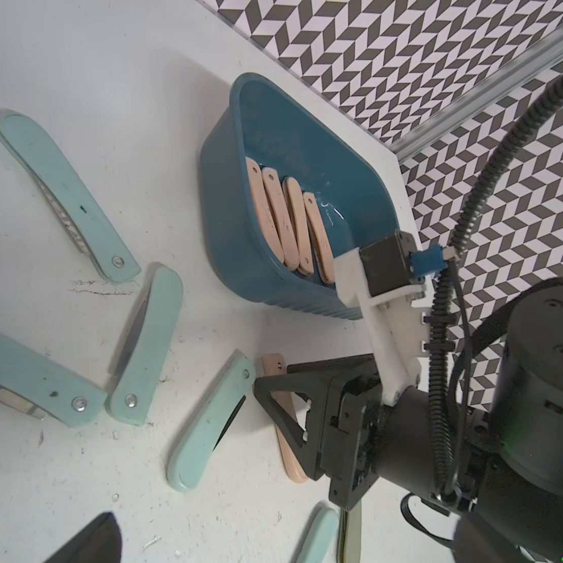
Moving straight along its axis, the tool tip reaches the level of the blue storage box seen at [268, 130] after 28.9 cm.
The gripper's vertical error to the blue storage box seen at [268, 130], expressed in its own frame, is 9.7 cm up.
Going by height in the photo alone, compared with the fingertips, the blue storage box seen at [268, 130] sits higher.
